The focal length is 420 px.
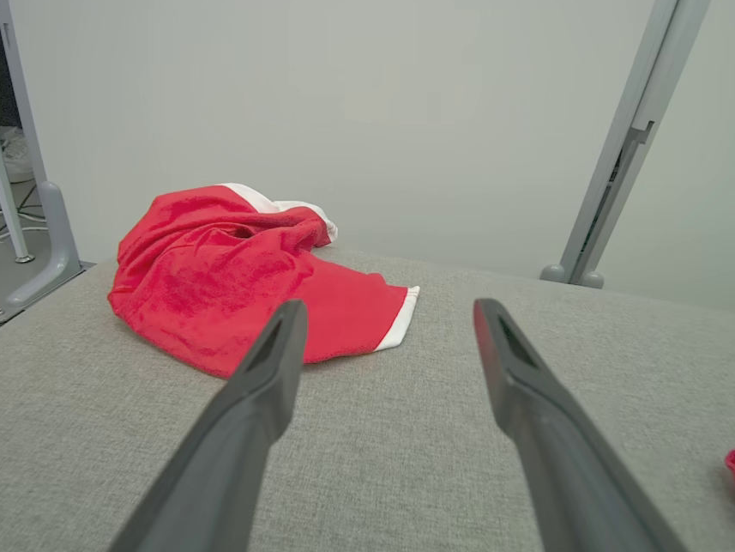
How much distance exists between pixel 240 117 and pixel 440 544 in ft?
2.37

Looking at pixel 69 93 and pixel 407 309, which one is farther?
pixel 69 93

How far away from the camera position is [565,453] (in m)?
0.06

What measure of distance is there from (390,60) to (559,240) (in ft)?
1.40

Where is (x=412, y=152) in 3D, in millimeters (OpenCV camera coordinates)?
(77, -209, 714)

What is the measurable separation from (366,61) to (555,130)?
1.050 ft

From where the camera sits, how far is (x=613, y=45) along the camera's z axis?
23.15 inches

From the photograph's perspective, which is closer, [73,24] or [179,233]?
[179,233]

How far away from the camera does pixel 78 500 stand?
18.9 cm

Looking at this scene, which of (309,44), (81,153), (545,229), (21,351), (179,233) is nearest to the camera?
(21,351)

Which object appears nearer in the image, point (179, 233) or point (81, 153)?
point (179, 233)

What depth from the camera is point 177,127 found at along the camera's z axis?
763mm

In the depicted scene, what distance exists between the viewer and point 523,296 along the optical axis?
1.269 ft

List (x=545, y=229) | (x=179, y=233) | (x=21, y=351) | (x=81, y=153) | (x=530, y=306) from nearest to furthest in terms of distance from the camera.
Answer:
(x=21, y=351) → (x=179, y=233) → (x=530, y=306) → (x=545, y=229) → (x=81, y=153)

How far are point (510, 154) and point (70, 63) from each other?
76.2 cm

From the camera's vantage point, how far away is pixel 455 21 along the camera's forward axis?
61.2 cm

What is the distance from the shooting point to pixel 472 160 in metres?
0.70

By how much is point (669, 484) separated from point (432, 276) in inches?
9.66

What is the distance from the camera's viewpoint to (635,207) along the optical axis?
0.69 m

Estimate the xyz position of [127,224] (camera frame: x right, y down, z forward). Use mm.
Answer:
(-485, -104, 882)

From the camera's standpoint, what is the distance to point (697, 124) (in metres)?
0.61

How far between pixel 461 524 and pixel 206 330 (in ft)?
0.61

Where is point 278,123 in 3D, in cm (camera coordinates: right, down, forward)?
(-15.0, -26.0, 73.1)
